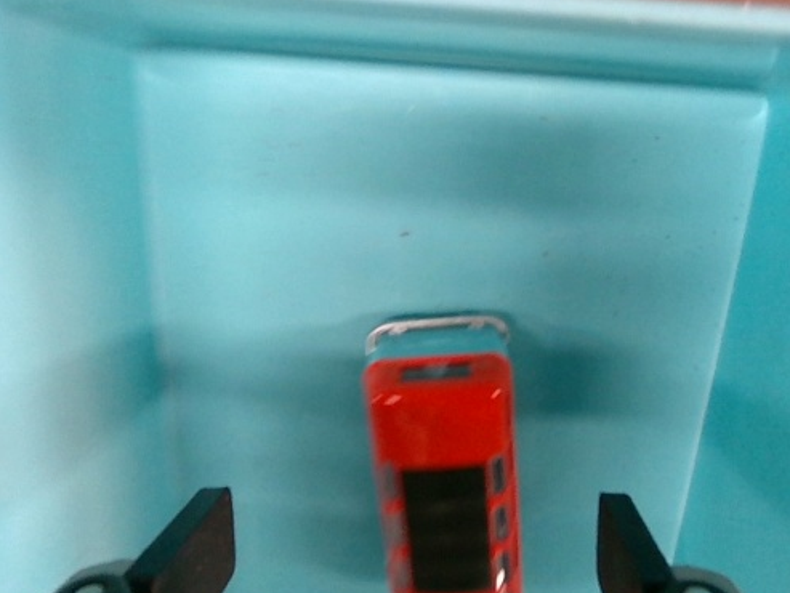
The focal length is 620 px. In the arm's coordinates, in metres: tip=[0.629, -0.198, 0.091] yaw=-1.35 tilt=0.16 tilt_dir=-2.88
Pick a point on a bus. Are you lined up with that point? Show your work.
Bus: pixel (444, 505)
Spot straight below the gripper: (425, 450)
Error right in the image ≈ 0.006 m
Error up in the image ≈ -0.021 m
Image right, in the arm's axes = (cos(yaw), sin(yaw)) = (cos(-1.35), sin(-1.35)) = (0.219, -0.976)
Image up, in the arm's axes = (-sin(yaw), cos(yaw)) = (0.976, 0.219)
Move = error right · image right + error up · image up = 0.006 · (0.219, -0.976) + (-0.021) · (0.976, 0.219) = (-0.019, -0.010) m
Target = tip + move = (0.629, -0.198) + (-0.019, -0.010) = (0.610, -0.208) m
Distance to move = √((-0.019)² + (-0.010)²) = 0.021 m
Lined up (within 0.02 m)? 0.021 ≥ 0.02, so no
